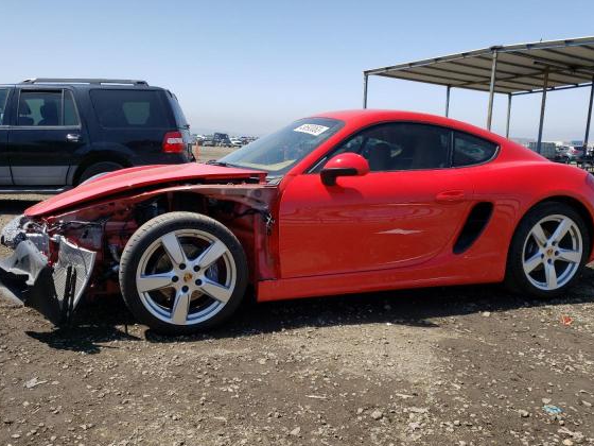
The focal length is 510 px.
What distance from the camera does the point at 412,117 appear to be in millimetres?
3841

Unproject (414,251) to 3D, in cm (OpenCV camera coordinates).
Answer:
(82, 20, 359)

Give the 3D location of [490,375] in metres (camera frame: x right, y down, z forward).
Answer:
(1.04, 0.82, 2.74)

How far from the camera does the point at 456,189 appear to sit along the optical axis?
12.1 ft

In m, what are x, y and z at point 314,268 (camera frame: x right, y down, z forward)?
(0.12, 0.30, 3.36)

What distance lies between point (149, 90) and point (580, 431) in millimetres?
6790

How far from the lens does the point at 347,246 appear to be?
3407 millimetres

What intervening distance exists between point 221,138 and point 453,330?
6128 centimetres

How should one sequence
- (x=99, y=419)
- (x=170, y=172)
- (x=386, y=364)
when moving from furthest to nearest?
(x=170, y=172), (x=386, y=364), (x=99, y=419)

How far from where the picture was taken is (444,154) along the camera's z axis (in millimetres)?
3837

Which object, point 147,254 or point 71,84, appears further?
point 71,84

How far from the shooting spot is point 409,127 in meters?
3.81

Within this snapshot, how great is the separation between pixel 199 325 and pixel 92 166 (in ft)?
16.6

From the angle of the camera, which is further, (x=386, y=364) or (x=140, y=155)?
(x=140, y=155)

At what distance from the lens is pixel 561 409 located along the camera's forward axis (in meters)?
2.42

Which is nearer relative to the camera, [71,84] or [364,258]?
[364,258]

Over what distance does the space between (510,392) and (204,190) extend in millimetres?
2077

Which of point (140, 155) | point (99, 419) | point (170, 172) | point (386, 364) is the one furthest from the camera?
point (140, 155)

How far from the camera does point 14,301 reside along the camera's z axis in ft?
10.1

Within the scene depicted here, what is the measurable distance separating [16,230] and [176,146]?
4140 mm

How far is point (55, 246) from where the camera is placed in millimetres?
3144

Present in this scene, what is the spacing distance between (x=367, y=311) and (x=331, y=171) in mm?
1066

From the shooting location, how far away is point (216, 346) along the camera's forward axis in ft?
9.83
